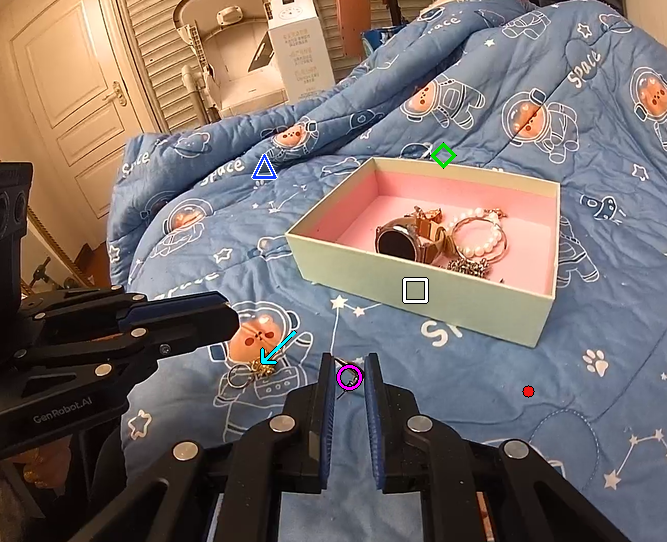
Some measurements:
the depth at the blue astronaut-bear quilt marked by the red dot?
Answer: 155 millimetres from the camera.
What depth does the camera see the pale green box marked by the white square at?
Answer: Depth: 205 millimetres.
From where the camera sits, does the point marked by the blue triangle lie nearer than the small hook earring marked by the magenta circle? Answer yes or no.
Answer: No.
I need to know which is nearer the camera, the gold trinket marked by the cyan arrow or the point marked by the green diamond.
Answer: The gold trinket marked by the cyan arrow is closer.
